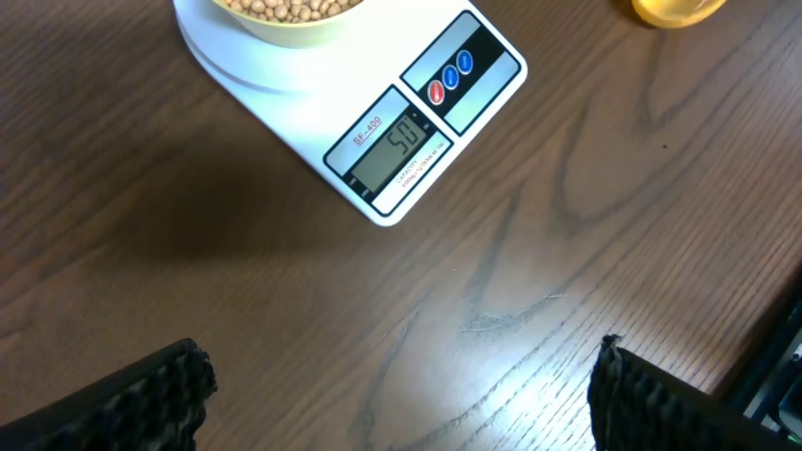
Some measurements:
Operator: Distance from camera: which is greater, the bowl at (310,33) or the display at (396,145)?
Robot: The display is further.
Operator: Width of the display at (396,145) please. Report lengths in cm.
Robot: Close to 2.0 cm.
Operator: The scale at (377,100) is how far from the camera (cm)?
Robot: 26.0 cm from the camera.
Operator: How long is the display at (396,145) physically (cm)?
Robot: 5.2 cm or so.
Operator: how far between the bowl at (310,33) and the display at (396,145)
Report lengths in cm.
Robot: Around 8.3 cm, point to point.
